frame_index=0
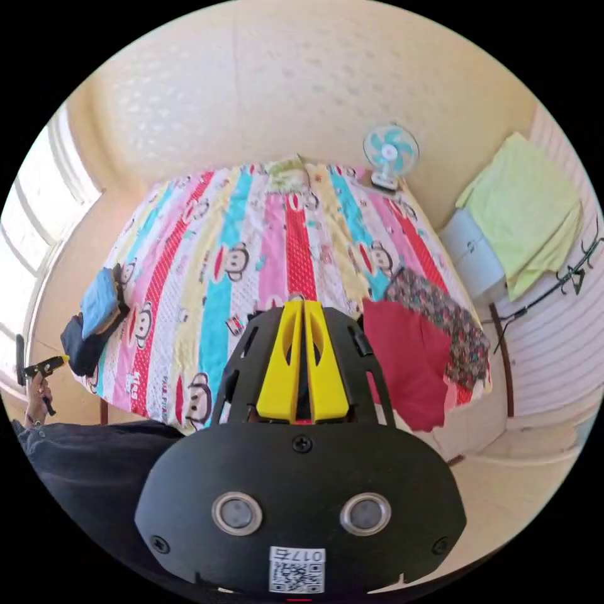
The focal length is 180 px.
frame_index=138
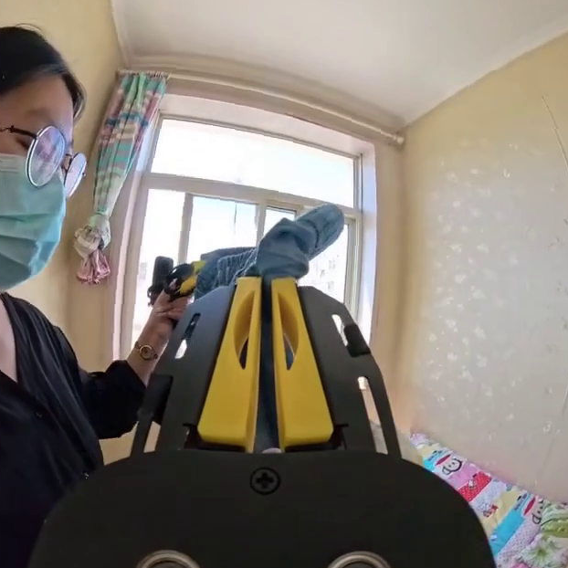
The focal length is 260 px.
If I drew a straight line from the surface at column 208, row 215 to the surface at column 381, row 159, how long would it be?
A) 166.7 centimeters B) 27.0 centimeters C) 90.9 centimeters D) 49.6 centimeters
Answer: A) 166.7 centimeters
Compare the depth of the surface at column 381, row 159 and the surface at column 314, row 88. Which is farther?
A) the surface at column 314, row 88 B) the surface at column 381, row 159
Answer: B) the surface at column 381, row 159
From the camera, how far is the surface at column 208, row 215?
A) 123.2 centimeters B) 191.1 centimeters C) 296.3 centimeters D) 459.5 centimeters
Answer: B) 191.1 centimeters
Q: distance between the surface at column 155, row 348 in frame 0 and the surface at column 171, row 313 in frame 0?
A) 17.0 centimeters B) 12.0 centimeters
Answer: A) 17.0 centimeters
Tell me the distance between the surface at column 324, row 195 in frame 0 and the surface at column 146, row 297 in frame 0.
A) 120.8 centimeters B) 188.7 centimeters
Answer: A) 120.8 centimeters
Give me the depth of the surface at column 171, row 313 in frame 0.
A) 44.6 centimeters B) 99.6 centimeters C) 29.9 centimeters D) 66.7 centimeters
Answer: D) 66.7 centimeters
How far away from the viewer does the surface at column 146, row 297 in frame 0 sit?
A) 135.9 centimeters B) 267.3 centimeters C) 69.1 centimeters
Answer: C) 69.1 centimeters
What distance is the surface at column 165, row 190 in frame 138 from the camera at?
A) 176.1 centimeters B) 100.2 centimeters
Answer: A) 176.1 centimeters
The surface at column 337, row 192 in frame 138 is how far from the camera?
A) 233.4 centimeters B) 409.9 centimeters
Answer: A) 233.4 centimeters
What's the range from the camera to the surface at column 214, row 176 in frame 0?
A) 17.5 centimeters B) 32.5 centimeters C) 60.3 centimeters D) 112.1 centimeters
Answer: D) 112.1 centimeters
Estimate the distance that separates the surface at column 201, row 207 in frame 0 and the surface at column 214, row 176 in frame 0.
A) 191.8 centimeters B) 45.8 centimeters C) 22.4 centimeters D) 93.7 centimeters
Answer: B) 45.8 centimeters
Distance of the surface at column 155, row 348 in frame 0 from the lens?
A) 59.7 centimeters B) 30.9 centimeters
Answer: A) 59.7 centimeters
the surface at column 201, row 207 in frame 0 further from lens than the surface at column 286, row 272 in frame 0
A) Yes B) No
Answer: A) Yes
